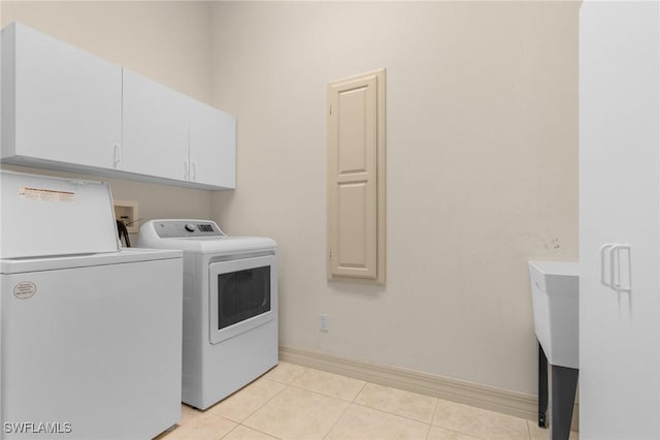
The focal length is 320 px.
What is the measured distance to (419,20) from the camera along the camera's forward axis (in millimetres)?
1963

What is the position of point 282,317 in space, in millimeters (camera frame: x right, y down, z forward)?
(-368, 748, 2441)

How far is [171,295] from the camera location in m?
1.57

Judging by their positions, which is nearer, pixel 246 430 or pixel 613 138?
pixel 613 138

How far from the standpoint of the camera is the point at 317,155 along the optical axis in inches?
90.4

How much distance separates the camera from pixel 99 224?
1615mm

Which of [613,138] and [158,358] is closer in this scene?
[613,138]

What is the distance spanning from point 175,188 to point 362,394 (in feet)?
6.52

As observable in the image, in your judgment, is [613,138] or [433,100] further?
[433,100]

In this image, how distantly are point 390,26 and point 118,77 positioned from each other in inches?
65.0

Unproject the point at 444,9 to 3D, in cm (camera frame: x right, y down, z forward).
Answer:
(68, -125, 189)

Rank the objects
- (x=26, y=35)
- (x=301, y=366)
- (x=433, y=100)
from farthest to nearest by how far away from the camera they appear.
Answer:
(x=301, y=366) → (x=433, y=100) → (x=26, y=35)

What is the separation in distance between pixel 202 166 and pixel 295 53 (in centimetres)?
109

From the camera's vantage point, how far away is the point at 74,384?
3.97 feet

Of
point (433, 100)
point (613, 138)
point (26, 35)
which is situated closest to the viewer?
point (613, 138)

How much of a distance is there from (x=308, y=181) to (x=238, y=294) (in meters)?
0.92

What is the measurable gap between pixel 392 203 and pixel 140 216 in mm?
1722

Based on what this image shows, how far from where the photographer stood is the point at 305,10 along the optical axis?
2.34m

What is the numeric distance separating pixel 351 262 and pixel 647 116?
5.29 ft

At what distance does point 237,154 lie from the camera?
8.66ft

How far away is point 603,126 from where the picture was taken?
3.16 feet

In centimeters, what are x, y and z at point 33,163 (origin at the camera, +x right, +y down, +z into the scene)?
(-148, -28, 159)

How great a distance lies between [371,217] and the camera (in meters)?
2.09
